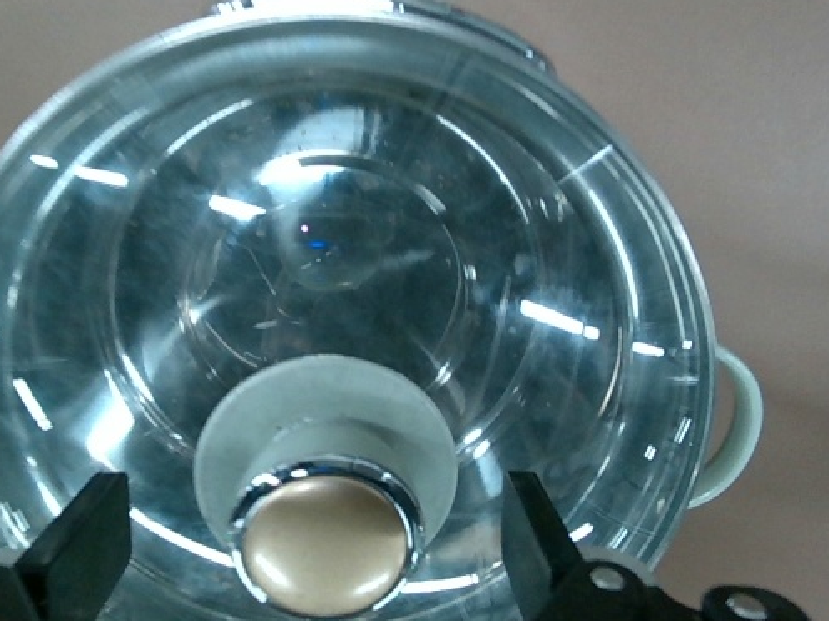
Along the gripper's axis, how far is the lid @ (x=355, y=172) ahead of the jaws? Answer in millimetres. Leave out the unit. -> 70
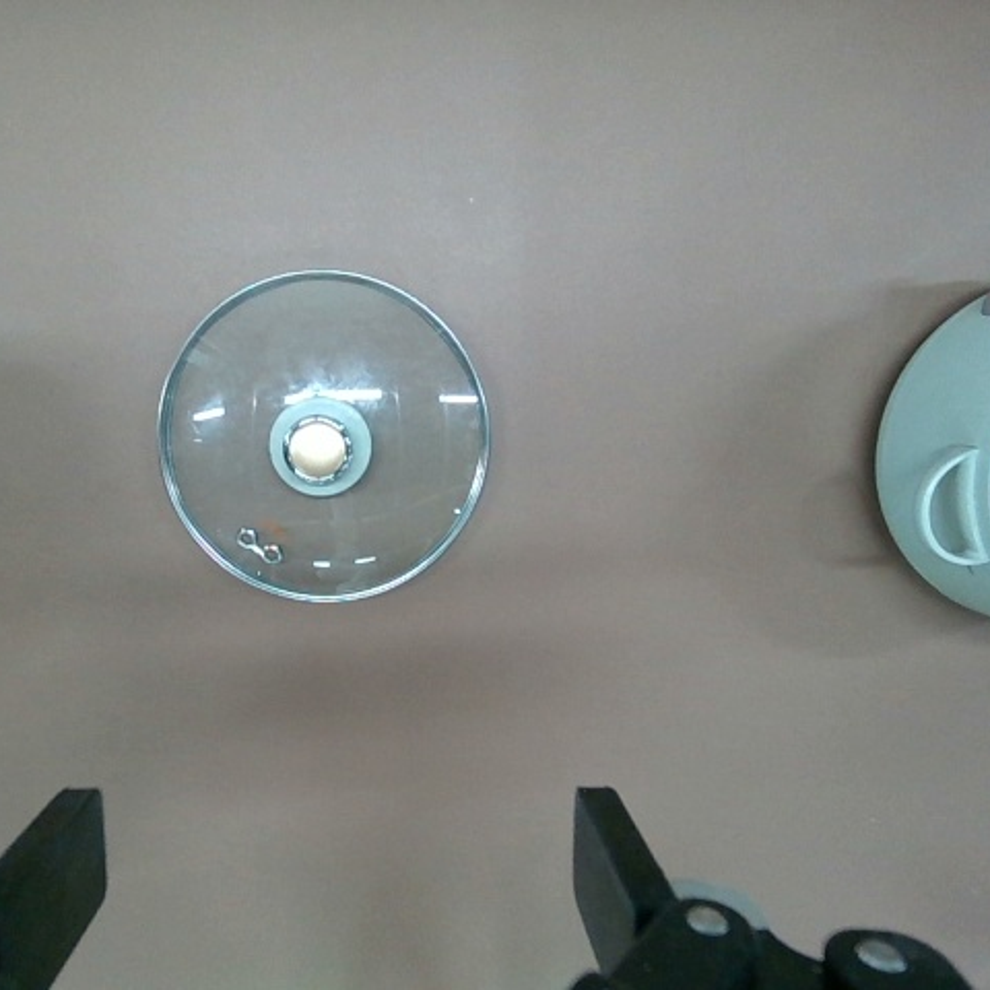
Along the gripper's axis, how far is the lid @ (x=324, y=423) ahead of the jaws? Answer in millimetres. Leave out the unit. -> 382
